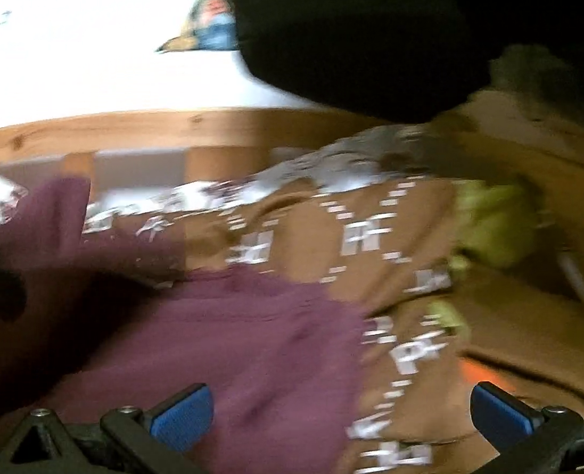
Q1. How far into the scene is the yellow-green cloth at (491, 220), counting from the camera?
A1. 28.5 centimeters.

Q2. Give me the range from the camera to point (425, 348).
A2. 23.2 centimeters.

Q3. 10 centimeters: is point (459, 347) farther than that from the camera?
A3. Yes.

Q4. Estimate how far from the lens point (501, 133) is.
A4. 45.6 centimeters.

Q5. farther from camera: point (100, 202) or point (411, 171)?
A5. Point (100, 202).

Q6. Could you work out the distance between the yellow-green cloth at (491, 220) and point (411, 171)?
A6. 12.1 centimeters.

Q7. Between point (352, 128) and point (400, 2), which is further from where the shot was taken?
A7. Point (352, 128).

